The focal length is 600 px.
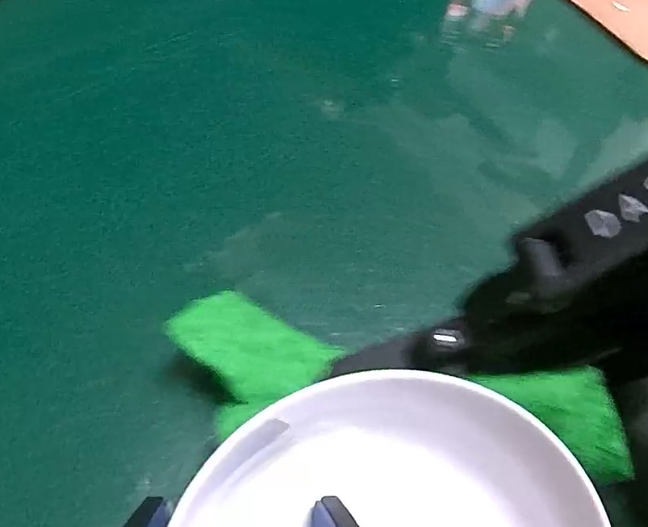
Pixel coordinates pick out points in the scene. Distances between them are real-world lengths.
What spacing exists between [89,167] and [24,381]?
96 mm

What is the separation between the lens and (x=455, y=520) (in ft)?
0.481

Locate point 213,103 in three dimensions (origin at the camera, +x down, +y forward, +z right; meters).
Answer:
(-0.073, 0.261, -0.048)

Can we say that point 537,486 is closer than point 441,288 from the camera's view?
Yes

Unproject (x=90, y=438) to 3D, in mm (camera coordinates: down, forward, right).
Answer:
(55, 175, -75)

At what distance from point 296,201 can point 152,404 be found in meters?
0.098

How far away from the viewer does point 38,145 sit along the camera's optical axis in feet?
0.779

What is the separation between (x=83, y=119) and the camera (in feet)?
0.814

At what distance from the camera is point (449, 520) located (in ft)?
0.481

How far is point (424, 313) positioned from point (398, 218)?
0.140 feet

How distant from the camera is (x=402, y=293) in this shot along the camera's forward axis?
8.70 inches

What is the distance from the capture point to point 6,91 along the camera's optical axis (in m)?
0.254

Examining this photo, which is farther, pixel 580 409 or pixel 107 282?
pixel 107 282

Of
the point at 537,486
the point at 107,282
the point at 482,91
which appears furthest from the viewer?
the point at 482,91

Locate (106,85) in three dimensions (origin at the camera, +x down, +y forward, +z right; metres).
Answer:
(-0.088, 0.261, -0.099)

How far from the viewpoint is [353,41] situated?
0.298 metres

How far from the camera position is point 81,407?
18.0 cm

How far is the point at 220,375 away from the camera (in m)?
0.182

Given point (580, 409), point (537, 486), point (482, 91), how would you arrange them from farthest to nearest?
point (482, 91) → point (580, 409) → point (537, 486)

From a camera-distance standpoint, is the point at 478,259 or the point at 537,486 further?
the point at 478,259

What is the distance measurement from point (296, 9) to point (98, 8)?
0.109 meters

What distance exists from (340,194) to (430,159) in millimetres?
48

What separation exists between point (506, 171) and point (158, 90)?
16.2cm
